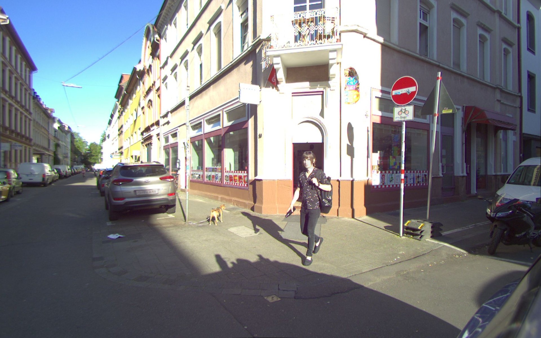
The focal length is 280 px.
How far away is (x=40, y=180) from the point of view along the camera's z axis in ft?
74.4

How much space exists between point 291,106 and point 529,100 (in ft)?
51.5

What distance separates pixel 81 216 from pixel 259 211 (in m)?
5.74

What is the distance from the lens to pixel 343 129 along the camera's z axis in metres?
7.92

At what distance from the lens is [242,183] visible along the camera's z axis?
32.3 feet

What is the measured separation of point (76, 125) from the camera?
48113 mm

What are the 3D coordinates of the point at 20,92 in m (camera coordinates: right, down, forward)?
(-30.88, -8.83, 35.03)

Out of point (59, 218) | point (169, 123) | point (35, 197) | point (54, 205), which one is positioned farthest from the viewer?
point (169, 123)

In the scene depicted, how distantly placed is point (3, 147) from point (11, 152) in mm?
4658

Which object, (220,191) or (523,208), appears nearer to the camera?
(523,208)

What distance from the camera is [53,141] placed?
209 ft

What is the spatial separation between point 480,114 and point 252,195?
31.3ft

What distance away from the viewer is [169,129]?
18.8 meters

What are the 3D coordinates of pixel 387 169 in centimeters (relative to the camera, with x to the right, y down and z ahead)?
(381, 11, 881)

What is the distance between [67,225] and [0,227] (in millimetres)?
1634

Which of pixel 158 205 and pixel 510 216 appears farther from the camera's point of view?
pixel 158 205

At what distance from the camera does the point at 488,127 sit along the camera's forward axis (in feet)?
43.9

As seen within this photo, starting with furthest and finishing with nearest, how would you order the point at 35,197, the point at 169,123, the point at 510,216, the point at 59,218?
the point at 169,123
the point at 35,197
the point at 59,218
the point at 510,216

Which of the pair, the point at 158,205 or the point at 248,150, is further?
the point at 248,150

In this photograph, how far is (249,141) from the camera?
9.30 metres

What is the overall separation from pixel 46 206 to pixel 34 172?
15016 millimetres

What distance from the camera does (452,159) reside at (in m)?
11.5

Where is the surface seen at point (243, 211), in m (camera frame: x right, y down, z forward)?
(-0.77, 1.40, 8.93)
